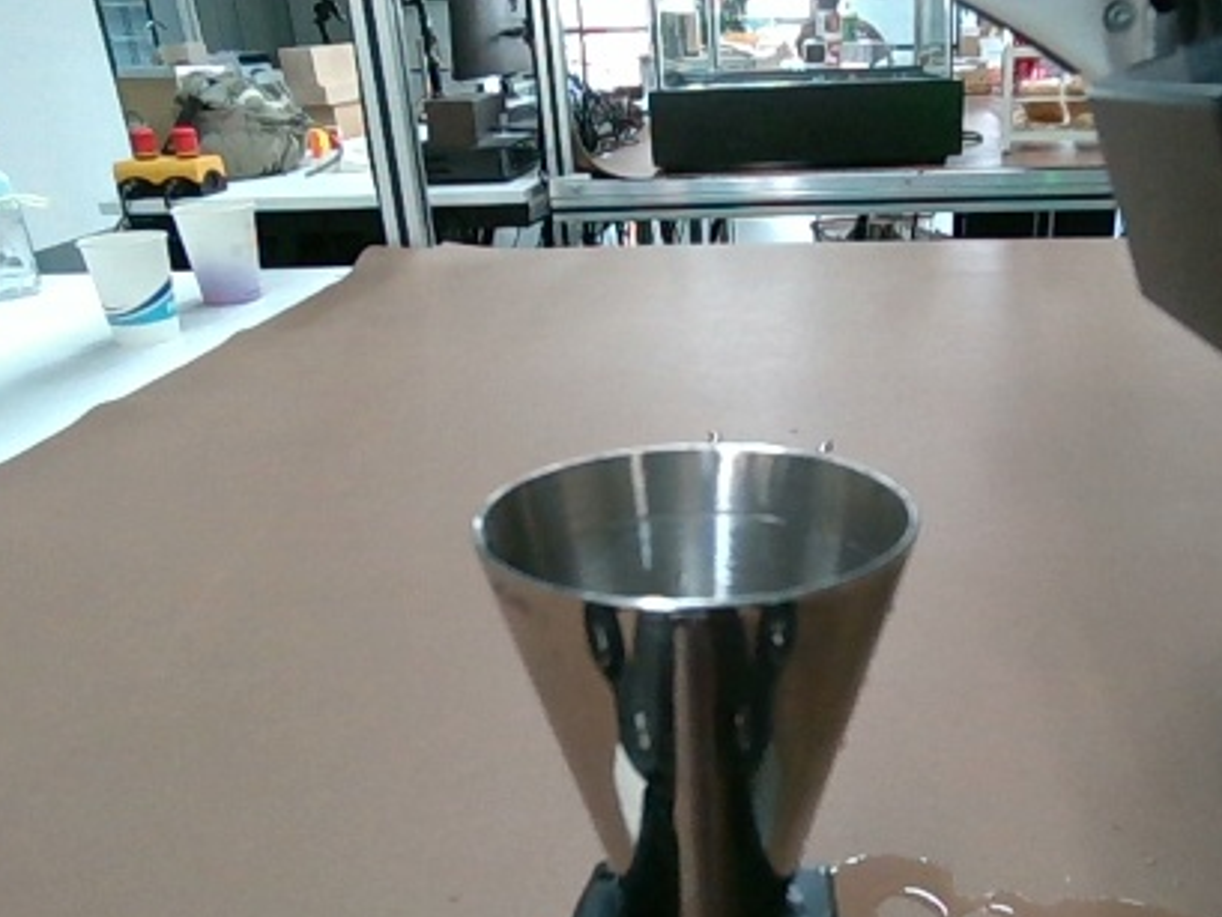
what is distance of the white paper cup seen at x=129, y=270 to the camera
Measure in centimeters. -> approx. 95 cm
